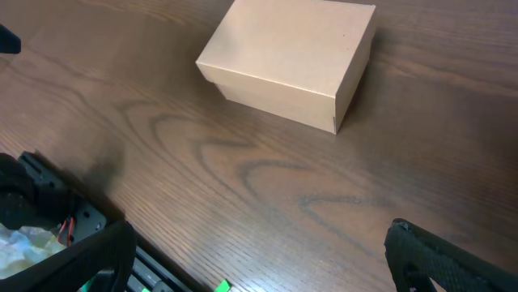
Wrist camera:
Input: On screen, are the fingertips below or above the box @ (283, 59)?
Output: below
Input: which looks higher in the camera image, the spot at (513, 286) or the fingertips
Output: the fingertips
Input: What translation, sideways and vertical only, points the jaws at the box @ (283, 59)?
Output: 1.2 inches right / 1.3 inches up
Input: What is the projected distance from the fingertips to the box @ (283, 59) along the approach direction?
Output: approximately 9.9 inches
